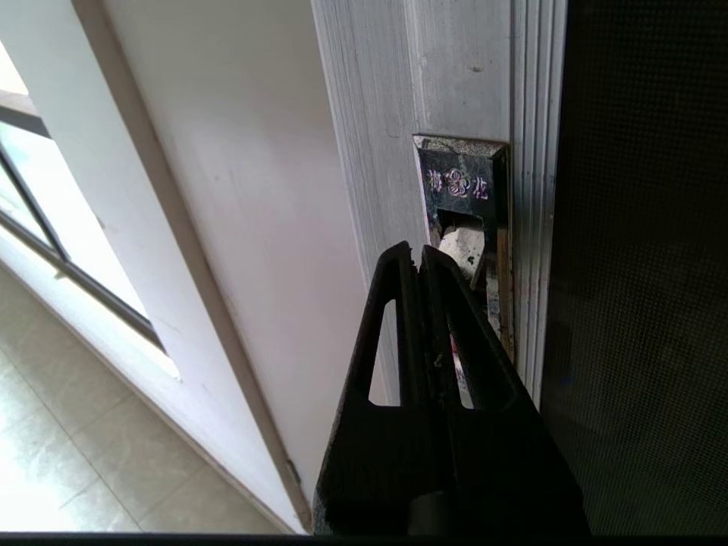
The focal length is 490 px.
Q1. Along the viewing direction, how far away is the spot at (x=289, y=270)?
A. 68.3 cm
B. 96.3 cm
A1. A

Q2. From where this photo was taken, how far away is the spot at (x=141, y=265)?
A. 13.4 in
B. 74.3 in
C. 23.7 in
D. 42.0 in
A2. D

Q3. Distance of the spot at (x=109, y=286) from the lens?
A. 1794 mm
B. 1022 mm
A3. A

